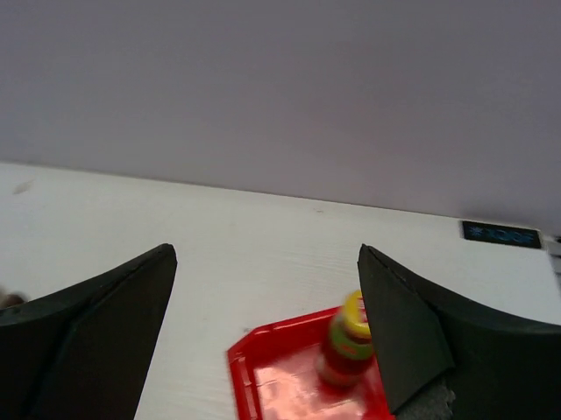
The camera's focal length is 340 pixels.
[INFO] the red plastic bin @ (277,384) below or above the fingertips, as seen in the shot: below
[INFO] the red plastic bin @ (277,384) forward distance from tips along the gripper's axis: 1.2cm
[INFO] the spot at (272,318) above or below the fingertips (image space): below
